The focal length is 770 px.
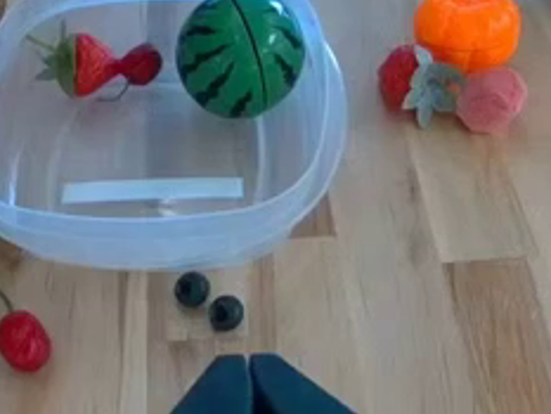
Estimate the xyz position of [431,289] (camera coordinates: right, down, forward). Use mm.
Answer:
(68, 37, 347)

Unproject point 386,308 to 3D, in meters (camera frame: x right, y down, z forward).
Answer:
(0.047, 0.044, 0.339)

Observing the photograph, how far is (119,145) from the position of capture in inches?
15.69

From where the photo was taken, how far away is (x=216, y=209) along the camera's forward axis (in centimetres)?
37.1

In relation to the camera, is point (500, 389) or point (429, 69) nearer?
point (500, 389)

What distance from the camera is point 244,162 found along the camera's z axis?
1.289 ft

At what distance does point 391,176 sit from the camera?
39.0cm

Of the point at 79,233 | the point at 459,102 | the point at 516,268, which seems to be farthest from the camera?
the point at 459,102

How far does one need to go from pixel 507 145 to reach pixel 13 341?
0.259 meters

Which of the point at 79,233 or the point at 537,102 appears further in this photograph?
the point at 537,102

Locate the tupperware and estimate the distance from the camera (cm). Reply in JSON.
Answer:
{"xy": [147, 126], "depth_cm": 40.8}

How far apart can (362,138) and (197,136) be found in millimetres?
85

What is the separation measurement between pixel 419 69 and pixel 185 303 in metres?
0.172

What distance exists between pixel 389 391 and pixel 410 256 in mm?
69

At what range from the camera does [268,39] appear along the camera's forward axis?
35.3 centimetres

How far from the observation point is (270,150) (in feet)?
1.303

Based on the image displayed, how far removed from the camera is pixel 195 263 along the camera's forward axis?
33.6 centimetres

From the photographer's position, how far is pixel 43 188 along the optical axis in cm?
37.9
